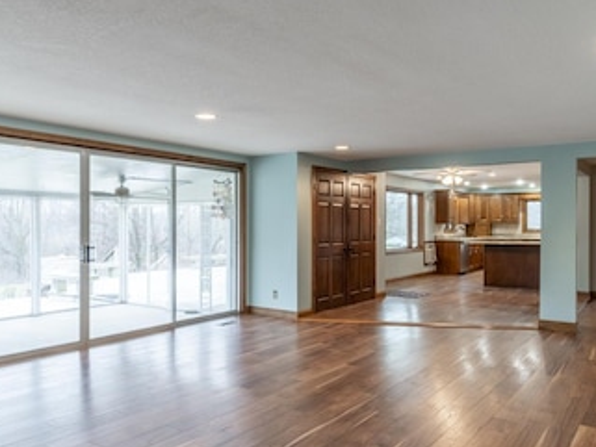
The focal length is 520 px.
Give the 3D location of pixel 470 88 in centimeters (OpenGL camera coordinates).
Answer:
(128, 101, -390)

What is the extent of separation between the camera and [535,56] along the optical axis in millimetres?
3165

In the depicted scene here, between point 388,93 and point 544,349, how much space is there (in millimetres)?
3382

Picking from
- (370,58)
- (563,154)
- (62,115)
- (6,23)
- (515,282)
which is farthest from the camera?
(515,282)

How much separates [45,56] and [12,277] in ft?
12.4

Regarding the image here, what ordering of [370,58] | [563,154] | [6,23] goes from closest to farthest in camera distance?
[6,23] < [370,58] < [563,154]

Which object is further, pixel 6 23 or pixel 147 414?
pixel 147 414

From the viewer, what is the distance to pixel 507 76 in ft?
11.9

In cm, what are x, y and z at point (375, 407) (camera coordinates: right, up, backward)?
(56, -133, -374)

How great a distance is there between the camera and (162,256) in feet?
22.0

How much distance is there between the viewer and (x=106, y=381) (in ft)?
14.3

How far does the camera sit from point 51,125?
5.17 metres

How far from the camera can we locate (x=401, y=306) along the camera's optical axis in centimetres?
843

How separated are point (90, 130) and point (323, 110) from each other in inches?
102

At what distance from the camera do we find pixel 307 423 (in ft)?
11.2

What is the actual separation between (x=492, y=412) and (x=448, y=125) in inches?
114

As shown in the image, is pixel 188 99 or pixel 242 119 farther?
pixel 242 119

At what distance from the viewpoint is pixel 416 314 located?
7754 mm

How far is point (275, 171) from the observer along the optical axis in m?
7.49

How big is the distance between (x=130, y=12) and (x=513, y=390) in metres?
3.82

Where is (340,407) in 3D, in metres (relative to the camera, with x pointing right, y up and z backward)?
(0.30, -1.33, -3.73)

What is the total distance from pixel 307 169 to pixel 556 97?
3884 millimetres

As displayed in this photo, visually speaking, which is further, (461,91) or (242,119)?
(242,119)
